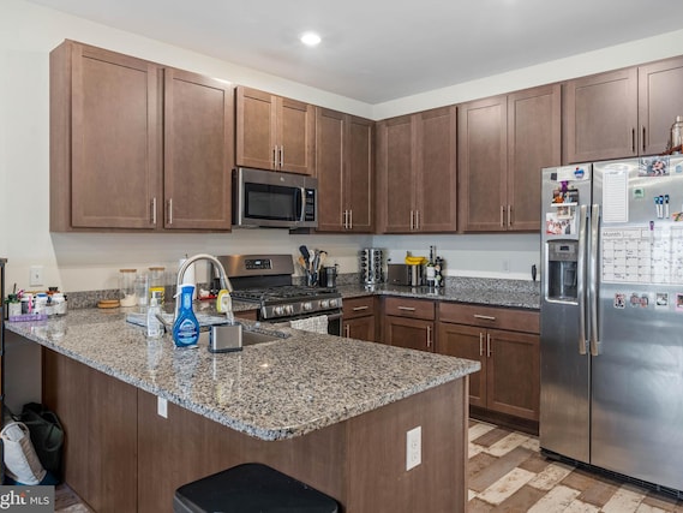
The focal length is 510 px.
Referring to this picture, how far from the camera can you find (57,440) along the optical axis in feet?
8.46

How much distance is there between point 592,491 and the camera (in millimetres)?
2605

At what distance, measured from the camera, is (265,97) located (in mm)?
3679

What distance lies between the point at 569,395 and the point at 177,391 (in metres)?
2.35

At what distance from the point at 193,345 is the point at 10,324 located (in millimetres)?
1191

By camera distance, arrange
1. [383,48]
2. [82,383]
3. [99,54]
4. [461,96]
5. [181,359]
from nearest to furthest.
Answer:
[181,359], [82,383], [99,54], [383,48], [461,96]

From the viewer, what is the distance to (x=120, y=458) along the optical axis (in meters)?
2.15

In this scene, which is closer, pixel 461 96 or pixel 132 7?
pixel 132 7

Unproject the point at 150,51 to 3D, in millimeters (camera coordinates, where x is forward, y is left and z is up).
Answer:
(3404, 1268, 1366)

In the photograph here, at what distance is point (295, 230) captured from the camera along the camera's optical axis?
420 centimetres

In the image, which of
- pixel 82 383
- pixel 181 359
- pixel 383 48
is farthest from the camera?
pixel 383 48

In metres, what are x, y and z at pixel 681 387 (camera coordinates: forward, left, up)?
(2.46, -1.68, -0.65)

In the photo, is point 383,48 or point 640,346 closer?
point 640,346

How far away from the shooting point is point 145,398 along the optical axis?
1.99 meters

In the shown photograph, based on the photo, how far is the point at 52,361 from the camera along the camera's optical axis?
2767 millimetres

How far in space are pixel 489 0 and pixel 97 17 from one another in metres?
2.28

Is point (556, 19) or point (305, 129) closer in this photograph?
point (556, 19)

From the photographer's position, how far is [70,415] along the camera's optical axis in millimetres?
2570

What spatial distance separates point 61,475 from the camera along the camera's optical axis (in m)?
2.66

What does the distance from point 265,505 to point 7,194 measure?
2.48 meters

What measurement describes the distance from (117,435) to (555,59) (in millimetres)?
3635

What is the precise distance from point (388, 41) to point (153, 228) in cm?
194

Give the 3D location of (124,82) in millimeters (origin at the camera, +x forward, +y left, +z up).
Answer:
(2962, 1255, 1007)
